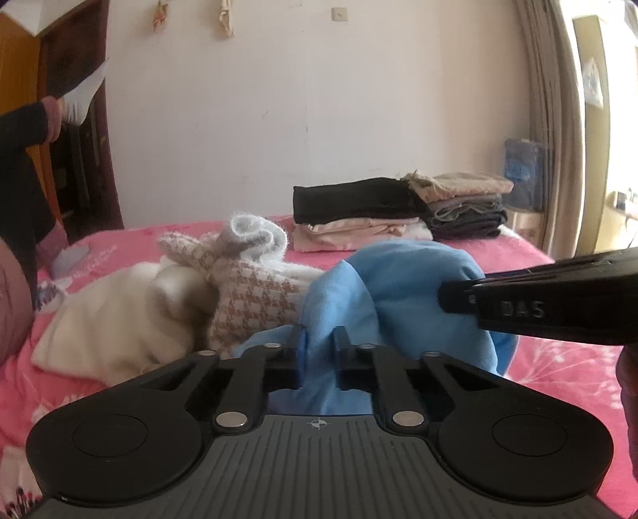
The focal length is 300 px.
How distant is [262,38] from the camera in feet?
3.98

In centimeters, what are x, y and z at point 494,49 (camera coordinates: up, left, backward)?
(130.6, -107.2, -126.0)

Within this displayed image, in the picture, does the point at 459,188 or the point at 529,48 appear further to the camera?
the point at 529,48

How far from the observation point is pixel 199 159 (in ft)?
4.79

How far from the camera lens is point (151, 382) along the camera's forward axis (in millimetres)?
71

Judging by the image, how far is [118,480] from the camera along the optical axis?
0.04 meters

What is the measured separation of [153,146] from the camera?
1.39 metres

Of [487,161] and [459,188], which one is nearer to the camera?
[459,188]

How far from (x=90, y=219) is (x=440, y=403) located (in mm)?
2173

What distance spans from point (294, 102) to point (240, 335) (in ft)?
4.84

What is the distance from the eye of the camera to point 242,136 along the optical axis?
4.708 feet

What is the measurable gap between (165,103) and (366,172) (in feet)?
3.86

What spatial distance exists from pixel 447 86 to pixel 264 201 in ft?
4.09

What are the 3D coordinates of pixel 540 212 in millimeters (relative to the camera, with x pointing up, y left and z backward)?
(281, -1245, -1349)

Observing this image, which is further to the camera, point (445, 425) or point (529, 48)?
point (529, 48)

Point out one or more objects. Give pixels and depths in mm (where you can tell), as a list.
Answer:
- pink floral bed cover (558, 371): 271 mm
- light blue garment (398, 286)

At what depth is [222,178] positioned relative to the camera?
1.52 metres

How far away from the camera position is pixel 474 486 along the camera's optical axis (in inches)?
1.53
